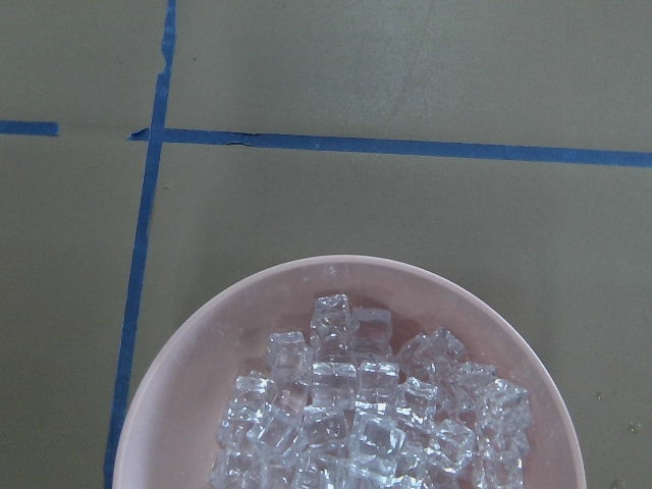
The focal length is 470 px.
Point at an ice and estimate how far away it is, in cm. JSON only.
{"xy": [333, 379], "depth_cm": 25.9}
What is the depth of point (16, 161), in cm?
33.6
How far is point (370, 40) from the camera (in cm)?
33.6
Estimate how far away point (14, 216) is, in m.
0.330
